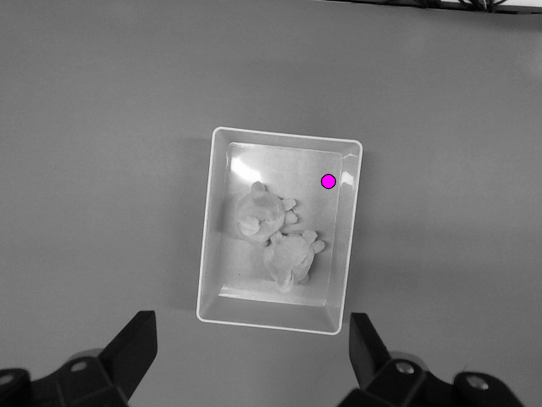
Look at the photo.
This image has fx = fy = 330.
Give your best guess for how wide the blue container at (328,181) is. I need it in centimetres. 24.6 centimetres
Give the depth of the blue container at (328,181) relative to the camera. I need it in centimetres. 63.0 centimetres
